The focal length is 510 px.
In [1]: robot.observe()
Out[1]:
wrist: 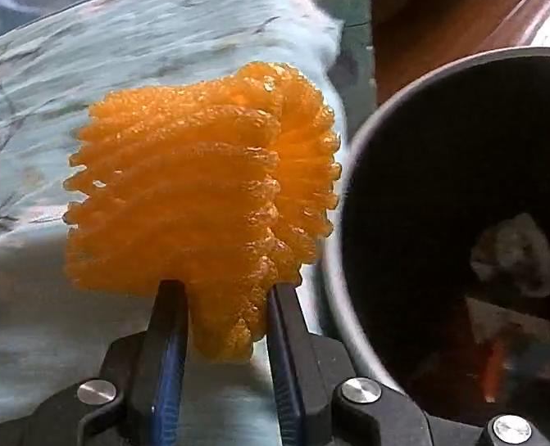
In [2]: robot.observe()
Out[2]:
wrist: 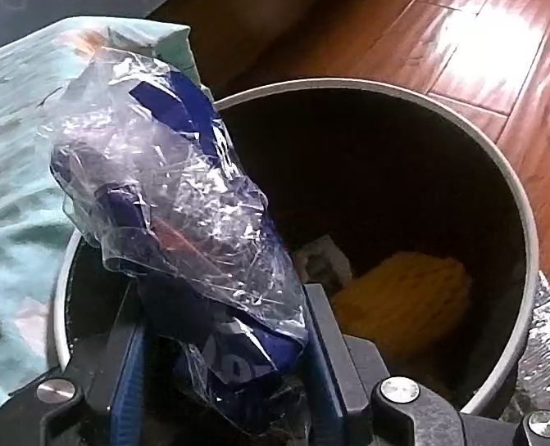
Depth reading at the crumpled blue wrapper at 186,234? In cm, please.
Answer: 10.5
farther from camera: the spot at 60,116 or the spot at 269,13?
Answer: spot at 269,13
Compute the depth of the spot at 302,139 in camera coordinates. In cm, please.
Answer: 27.1
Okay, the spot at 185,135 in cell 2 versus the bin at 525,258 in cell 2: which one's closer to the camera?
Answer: spot at 185,135 in cell 2
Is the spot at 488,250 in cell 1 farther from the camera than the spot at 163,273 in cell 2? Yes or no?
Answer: Yes.
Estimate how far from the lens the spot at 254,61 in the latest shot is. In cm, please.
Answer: 103.4
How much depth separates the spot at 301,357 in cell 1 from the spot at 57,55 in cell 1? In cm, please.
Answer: 21.7
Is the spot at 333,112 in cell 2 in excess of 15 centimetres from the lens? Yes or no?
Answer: Yes.
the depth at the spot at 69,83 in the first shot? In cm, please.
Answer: 27.9
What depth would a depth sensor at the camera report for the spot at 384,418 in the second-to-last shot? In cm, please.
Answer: 7.6
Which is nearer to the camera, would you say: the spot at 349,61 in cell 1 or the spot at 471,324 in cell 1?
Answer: spot at 471,324 in cell 1
